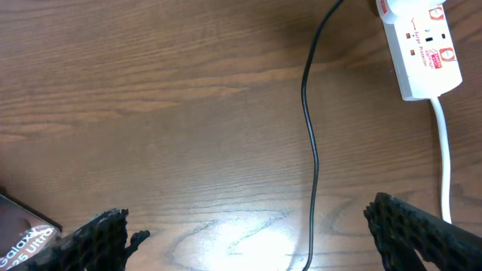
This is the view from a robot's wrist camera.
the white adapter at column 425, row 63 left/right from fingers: Right by 0.232 m.
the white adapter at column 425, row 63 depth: 0.301 m.
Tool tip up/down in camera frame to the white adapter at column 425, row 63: Up.
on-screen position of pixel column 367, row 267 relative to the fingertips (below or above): Below.
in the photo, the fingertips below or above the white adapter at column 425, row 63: Below.
